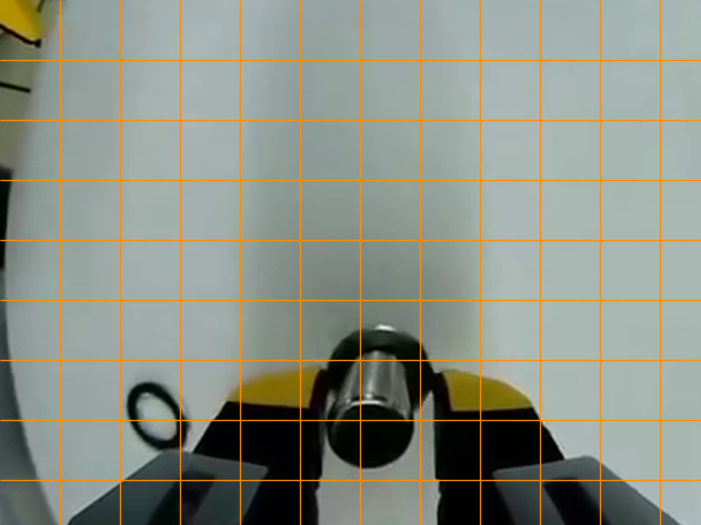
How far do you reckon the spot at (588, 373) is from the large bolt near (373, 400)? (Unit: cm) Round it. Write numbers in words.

eleven centimetres

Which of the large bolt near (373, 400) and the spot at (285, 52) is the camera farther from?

the spot at (285, 52)

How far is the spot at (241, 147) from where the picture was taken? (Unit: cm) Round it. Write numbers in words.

fifteen centimetres

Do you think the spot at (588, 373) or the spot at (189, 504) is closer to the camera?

the spot at (189, 504)

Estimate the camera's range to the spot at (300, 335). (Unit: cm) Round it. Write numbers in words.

fifteen centimetres

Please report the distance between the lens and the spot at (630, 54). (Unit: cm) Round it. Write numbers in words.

fourteen centimetres

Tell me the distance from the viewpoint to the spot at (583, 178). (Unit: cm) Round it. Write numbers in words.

fourteen centimetres

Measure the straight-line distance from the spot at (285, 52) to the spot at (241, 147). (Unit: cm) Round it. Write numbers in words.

five centimetres

